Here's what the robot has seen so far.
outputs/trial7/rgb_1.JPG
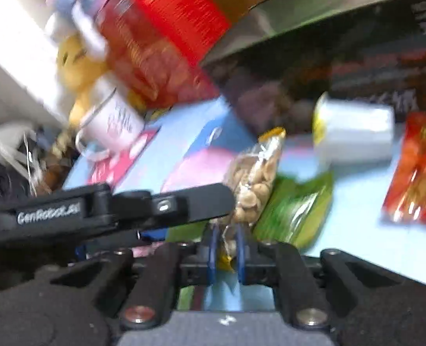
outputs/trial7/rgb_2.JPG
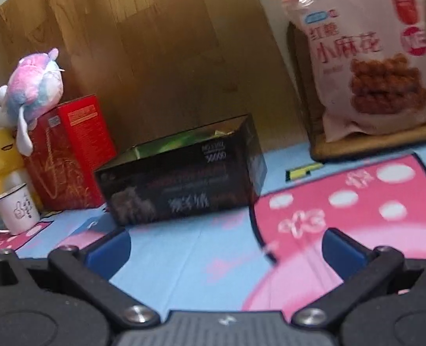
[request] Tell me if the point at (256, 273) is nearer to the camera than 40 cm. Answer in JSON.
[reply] {"estimate": true}
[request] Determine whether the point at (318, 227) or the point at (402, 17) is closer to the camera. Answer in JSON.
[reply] {"estimate": "point at (318, 227)"}
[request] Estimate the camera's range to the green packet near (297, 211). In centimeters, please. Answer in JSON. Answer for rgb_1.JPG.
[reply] {"estimate_cm": 15.0}
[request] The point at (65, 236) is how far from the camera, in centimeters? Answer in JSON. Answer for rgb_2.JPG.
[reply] {"estimate_cm": 39.9}
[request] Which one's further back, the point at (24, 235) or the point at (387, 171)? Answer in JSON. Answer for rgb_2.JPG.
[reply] {"estimate": "point at (24, 235)"}
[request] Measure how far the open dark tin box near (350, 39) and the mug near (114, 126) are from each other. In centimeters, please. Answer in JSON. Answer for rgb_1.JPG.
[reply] {"estimate_cm": 37.9}
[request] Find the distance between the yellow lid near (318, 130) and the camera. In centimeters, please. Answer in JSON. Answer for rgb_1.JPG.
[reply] {"estimate_cm": 15.0}
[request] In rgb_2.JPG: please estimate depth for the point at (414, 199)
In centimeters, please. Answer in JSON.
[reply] {"estimate_cm": 20.0}
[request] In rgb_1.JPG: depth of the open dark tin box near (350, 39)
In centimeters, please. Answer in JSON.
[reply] {"estimate_cm": 13.5}
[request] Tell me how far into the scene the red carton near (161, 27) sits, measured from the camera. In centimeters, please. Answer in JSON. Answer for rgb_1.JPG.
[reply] {"estimate_cm": 31.0}
